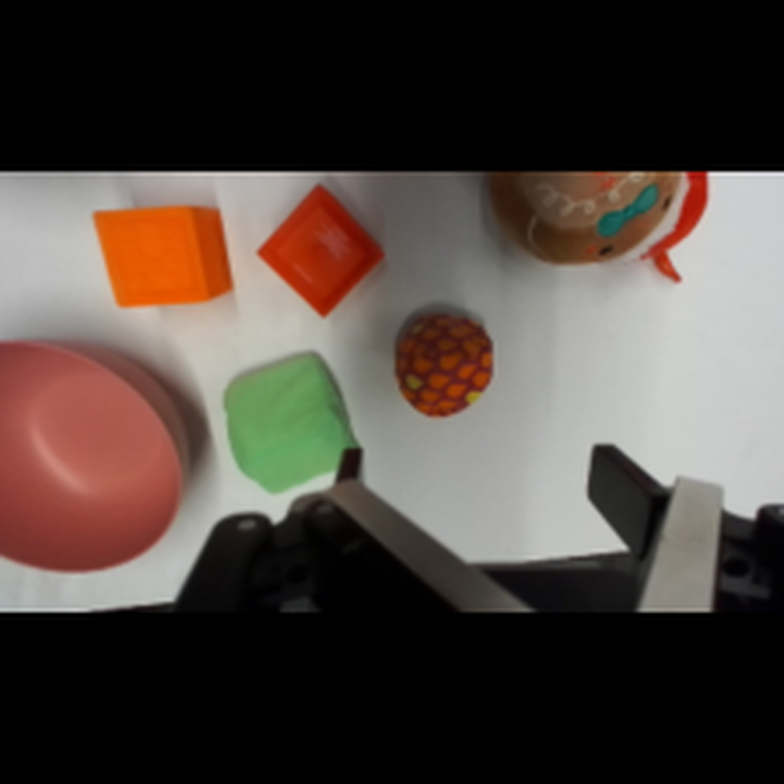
With the least rotation, the arm should get the pink bowl located at (78, 456) off the edge of the image. Should the camera yaw left or right?
1: left 2: right
2
Sliding the red ball away from the green block located at (288, 421)? Push it right or left, as the camera sees it?
1: left 2: right
2
Were the green block located at (288, 421) swapped with the red ball, would the green block located at (288, 421) move toward the right side of the frame?
1: yes 2: no
1
